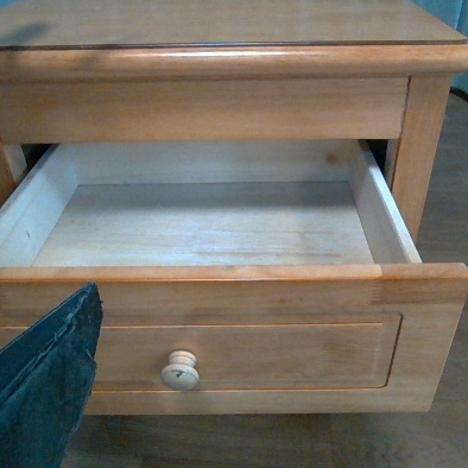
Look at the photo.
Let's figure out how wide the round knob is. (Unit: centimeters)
2.2
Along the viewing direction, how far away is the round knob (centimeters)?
30.6
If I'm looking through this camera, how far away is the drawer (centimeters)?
31.8
